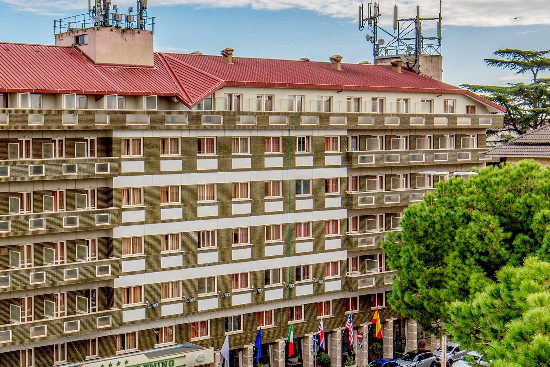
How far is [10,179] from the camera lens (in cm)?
4598

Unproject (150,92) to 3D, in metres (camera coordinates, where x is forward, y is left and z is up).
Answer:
(54.57, 8.38, 6.14)

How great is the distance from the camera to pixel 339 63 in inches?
2846

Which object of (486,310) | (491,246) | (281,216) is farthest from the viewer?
(281,216)

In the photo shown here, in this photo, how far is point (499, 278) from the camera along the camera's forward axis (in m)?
31.6

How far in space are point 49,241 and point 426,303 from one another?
2257cm

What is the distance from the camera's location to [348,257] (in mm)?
64829

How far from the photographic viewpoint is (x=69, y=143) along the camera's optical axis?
50.3m

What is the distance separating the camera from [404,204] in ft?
224

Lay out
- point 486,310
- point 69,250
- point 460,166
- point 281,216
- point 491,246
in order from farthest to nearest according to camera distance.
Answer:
point 460,166, point 281,216, point 69,250, point 491,246, point 486,310

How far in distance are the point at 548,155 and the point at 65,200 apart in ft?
142

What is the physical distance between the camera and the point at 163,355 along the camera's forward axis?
170ft

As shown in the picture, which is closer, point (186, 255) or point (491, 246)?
point (491, 246)

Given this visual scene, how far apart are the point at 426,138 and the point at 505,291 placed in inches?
1894

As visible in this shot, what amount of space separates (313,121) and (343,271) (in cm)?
1202

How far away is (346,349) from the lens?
68.4 metres

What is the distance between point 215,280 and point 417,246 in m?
15.0

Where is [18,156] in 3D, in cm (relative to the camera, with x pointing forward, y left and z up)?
(4787, 1540, 164)

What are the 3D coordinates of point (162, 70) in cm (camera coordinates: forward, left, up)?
(5868, 814, 813)

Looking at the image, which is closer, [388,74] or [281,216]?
[281,216]

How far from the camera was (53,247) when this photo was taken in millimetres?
49781

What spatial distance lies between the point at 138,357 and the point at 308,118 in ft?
71.9
